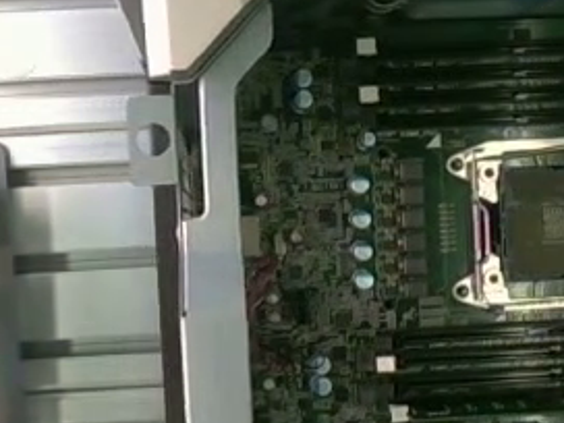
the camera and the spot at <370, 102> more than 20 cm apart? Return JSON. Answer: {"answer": true}
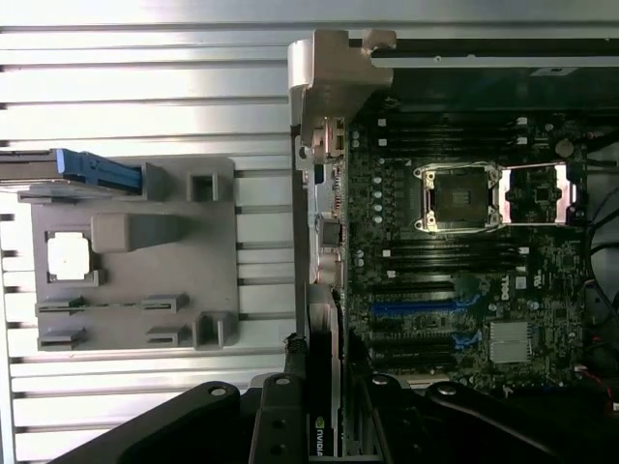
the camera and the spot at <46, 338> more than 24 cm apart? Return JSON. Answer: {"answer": true}
